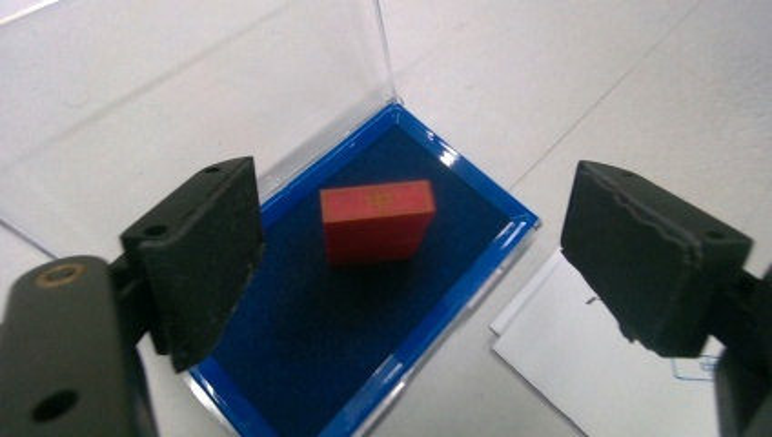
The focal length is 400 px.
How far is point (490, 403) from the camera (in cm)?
14.6
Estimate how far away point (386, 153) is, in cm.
17.1
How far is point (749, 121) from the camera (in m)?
0.219
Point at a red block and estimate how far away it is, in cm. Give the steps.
Pixel: (377, 219)
Endpoints: (322, 228), (432, 217)
Span in the image = √((432 − 322)² + (228 − 217)²) = 111 px
Actual span ≈ 3.2 cm
Distance from the camera = focal length × actual span / span in the image = 400 × 3.2 / 111 = 11.5 cm
